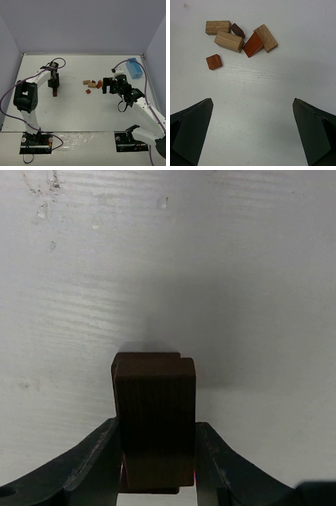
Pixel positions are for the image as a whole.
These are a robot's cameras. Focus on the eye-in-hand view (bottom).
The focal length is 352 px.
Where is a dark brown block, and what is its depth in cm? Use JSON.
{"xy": [155, 404], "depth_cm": 13.2}
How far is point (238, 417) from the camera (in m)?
0.18
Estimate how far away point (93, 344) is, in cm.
15.8
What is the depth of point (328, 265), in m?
0.14
